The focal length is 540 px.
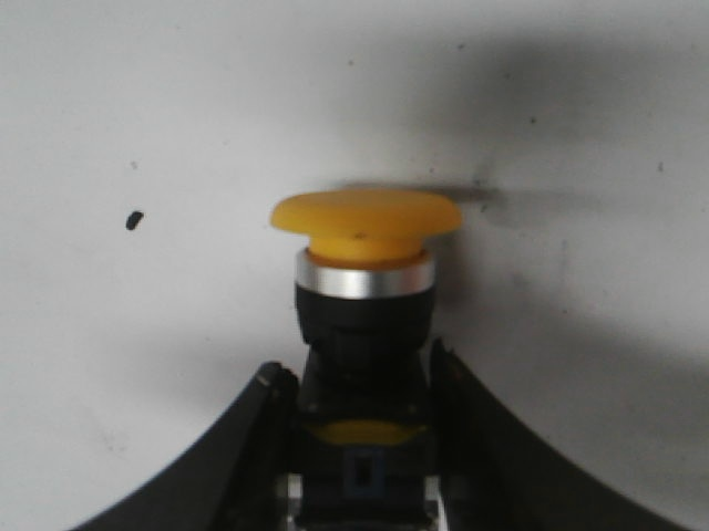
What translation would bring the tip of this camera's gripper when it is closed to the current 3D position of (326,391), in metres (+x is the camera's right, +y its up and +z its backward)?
(-0.008, 0.005, 0.009)

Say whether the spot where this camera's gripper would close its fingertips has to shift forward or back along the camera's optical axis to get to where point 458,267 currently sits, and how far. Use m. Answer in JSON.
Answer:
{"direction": "forward", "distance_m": 0.023}

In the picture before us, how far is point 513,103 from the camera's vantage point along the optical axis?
128 mm

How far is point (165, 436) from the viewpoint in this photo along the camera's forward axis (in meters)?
0.165

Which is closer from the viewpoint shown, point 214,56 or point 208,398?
point 214,56

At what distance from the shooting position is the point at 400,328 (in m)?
0.106

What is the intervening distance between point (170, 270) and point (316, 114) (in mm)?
60

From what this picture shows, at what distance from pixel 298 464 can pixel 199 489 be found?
38 mm

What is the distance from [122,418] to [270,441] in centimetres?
9.8

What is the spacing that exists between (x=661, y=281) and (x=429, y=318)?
0.063 m

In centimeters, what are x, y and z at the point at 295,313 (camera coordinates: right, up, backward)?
(-1.5, -1.7, -14.9)

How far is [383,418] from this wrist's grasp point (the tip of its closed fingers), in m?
0.014

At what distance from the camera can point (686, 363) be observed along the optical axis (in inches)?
5.37

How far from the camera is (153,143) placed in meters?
0.144

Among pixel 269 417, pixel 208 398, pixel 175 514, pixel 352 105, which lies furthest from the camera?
pixel 208 398

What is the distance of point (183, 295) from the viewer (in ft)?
0.503

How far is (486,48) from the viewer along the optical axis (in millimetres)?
126

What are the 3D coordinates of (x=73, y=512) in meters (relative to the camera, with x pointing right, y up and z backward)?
(-0.090, -0.084, -0.178)

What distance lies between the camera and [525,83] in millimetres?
127

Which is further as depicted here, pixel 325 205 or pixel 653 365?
pixel 653 365

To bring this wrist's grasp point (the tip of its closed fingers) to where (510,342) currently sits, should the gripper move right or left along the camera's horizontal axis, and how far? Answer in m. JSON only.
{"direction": "right", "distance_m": 0.038}

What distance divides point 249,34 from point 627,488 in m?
0.153

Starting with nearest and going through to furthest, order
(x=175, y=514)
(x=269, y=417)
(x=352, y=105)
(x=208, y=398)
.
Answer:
(x=175, y=514) < (x=269, y=417) < (x=352, y=105) < (x=208, y=398)

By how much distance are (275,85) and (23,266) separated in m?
0.091

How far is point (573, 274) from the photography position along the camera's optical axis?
0.445ft

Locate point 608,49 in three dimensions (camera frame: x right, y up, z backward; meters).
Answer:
(0.057, 0.045, -0.123)

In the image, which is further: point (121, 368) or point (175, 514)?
point (121, 368)
